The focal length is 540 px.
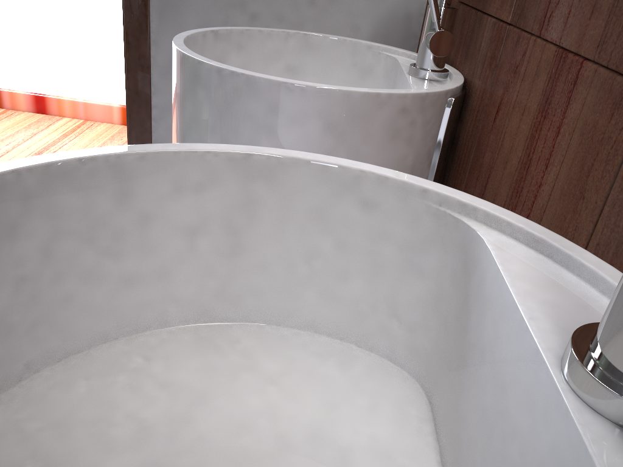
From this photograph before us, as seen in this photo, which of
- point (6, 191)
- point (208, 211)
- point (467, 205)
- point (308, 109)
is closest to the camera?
point (6, 191)

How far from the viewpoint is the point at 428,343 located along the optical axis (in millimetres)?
406

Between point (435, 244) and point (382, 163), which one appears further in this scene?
point (382, 163)

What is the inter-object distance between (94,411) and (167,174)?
167 millimetres

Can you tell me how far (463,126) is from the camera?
73 cm

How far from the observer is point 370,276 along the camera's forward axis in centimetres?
42

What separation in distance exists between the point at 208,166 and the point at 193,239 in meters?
0.06

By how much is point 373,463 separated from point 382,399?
0.19ft

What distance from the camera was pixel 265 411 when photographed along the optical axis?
38 centimetres

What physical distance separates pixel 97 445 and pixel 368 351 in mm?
215

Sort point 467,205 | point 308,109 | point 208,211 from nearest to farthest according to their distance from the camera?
1. point 467,205
2. point 208,211
3. point 308,109

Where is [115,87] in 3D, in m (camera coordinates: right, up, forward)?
(-1.05, 0.78, 2.89)

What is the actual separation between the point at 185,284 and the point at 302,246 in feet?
0.32

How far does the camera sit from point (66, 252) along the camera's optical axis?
36 centimetres

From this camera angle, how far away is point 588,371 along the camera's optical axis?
21 cm

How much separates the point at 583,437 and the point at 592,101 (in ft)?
0.90

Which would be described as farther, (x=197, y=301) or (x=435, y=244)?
(x=197, y=301)

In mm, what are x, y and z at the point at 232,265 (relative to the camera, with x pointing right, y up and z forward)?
(-64, -26, 433)

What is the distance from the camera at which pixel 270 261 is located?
1.42ft

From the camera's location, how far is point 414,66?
0.77 meters

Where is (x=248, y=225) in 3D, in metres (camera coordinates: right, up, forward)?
(-0.05, 0.01, 0.42)

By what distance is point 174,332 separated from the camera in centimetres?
44
